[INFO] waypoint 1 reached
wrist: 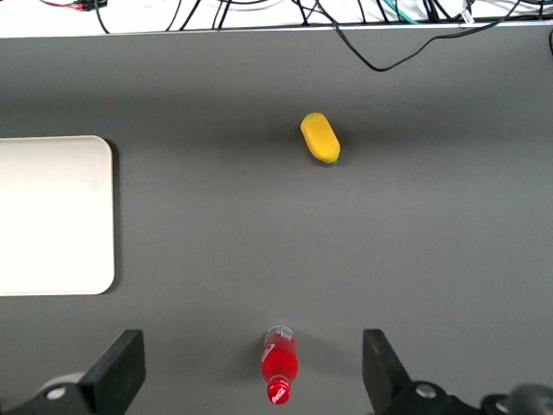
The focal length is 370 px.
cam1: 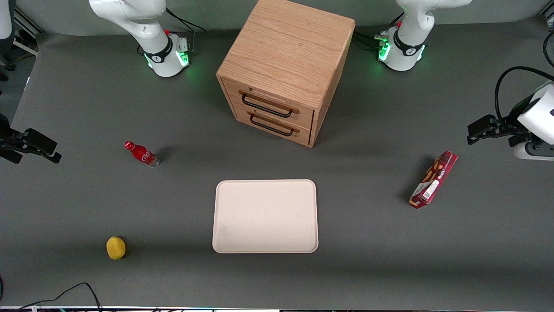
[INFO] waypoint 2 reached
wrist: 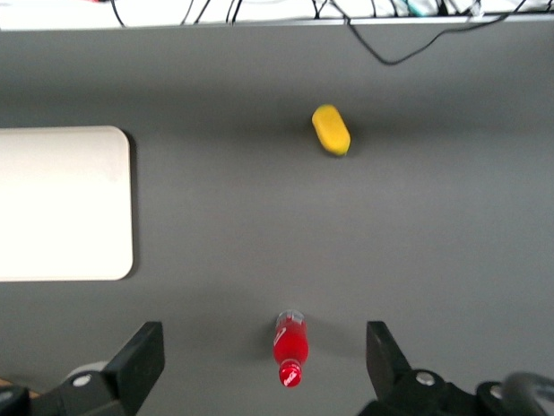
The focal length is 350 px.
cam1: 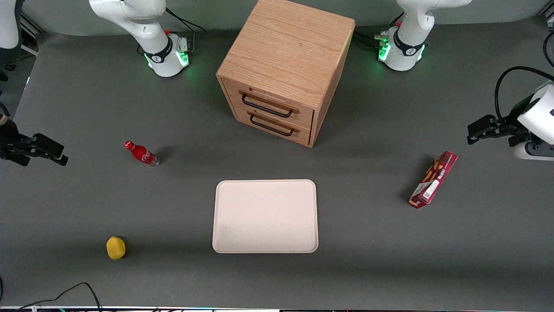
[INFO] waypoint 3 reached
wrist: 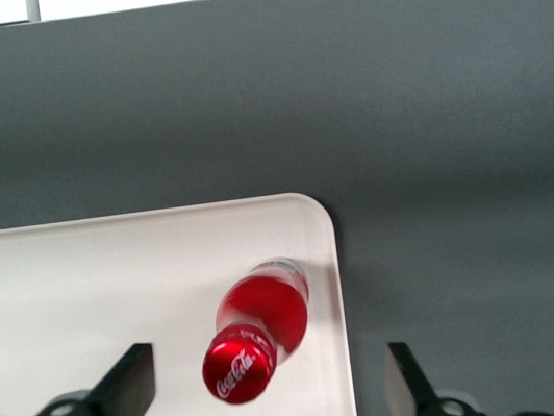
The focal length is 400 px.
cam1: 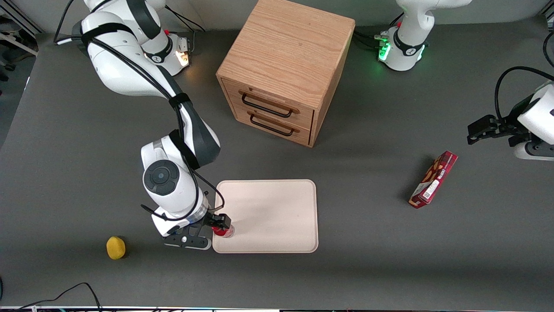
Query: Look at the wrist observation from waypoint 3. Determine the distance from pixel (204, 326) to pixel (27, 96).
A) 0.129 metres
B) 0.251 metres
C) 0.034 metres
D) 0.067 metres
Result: B
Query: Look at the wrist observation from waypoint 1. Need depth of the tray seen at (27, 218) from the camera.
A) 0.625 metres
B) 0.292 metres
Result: A
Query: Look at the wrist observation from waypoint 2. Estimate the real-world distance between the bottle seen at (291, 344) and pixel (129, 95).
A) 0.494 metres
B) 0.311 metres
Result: A
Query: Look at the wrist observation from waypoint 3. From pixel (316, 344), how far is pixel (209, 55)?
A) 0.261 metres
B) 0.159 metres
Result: A
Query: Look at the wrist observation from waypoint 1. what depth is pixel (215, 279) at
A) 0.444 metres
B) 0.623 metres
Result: B
